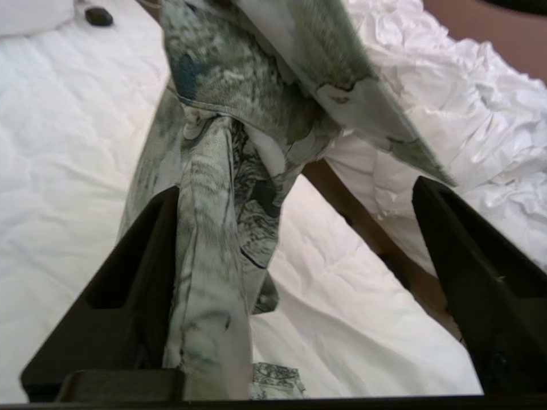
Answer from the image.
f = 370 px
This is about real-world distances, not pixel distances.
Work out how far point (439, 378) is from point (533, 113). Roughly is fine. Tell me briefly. roughly 1.06 meters
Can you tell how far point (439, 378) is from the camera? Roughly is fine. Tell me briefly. That's 0.51 meters.
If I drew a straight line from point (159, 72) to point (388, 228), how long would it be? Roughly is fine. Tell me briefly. roughly 0.81 meters
